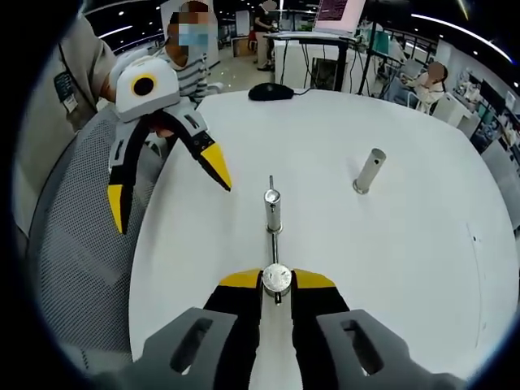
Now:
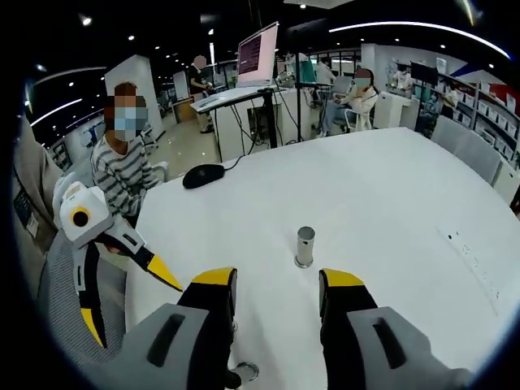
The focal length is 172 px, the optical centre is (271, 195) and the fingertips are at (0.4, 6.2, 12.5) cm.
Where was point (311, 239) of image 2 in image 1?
[382, 161]
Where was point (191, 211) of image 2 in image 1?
[252, 120]
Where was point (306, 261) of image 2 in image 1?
[364, 186]
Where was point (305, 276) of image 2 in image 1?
[359, 201]
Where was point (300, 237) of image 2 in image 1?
[373, 155]
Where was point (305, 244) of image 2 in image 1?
[375, 163]
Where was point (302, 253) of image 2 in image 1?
[365, 175]
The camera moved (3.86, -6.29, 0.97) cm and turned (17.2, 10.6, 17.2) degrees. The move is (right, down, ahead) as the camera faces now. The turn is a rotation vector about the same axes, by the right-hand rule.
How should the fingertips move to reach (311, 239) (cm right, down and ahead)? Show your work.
Same point in image 1: (382, 161)
Lens distortion: too large to triangulate
Estimated depth ≈ 17.5 cm
Right of the camera ≈ 4.3 cm
Down from the camera ≈ 4.7 cm
From the fingertips = (right, down, depth) - fingertips = (4.3, 4.7, 17.5) - (0.4, 6.2, 12.5) = (3.9, -1.5, 5.0) cm
If I closed now, would that point be between the fingertips? no
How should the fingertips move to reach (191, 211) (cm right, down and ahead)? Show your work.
Same point in image 1: (252, 120)
Lens distortion: too large to triangulate
Estimated depth ≈ 32.2 cm
Right of the camera ≈ -16.3 cm
Down from the camera ≈ 3.3 cm
From the fingertips = (right, down, depth) - fingertips = (-16.3, 3.3, 32.2) - (0.4, 6.2, 12.5) = (-16.7, -2.9, 19.7) cm
If I closed now, would that point be between the fingertips? no
